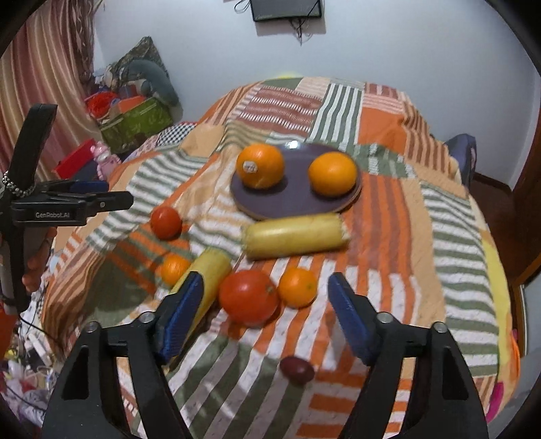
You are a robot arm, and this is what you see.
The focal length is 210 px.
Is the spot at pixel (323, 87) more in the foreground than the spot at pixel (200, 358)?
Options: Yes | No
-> No
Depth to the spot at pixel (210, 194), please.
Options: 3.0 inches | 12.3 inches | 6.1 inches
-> 12.3 inches
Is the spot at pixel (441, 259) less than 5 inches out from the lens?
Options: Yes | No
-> No
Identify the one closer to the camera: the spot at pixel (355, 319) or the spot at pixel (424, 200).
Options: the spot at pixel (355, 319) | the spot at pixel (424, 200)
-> the spot at pixel (355, 319)
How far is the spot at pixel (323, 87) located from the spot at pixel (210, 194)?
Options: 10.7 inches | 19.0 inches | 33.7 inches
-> 19.0 inches
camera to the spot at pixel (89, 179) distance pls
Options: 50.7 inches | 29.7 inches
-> 29.7 inches
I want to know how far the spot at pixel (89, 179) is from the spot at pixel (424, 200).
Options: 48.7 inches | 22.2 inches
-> 48.7 inches
